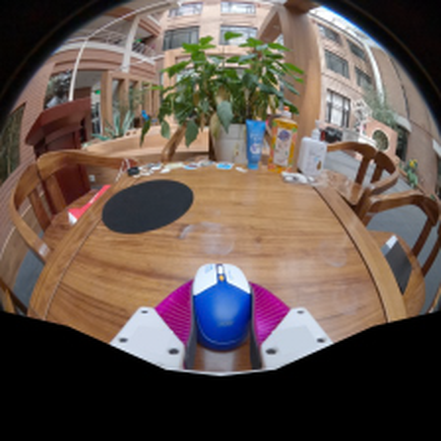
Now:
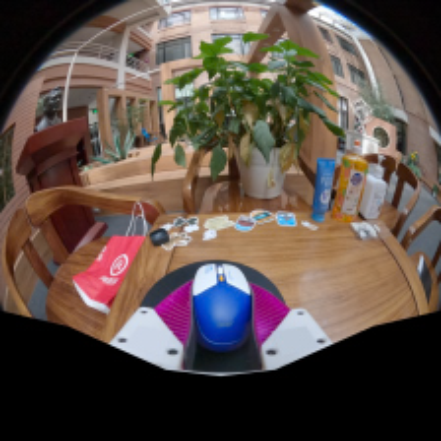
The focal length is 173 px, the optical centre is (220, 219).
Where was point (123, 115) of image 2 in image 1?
[124, 97]
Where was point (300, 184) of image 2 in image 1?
hidden
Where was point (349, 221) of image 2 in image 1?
[280, 171]
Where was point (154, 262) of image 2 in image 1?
[126, 183]
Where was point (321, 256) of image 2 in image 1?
[239, 184]
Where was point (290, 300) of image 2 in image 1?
[199, 198]
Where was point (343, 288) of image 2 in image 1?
[247, 200]
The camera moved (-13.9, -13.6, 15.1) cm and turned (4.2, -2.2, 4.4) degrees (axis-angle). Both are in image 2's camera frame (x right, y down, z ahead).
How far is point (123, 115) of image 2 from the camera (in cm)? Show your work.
Same point in image 1: (124, 97)
Lens distortion: too large to triangulate
Depth ≈ 427.9 cm
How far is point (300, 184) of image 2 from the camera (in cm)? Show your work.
Same point in image 1: hidden, so can't triangulate
Depth ≈ 112.2 cm
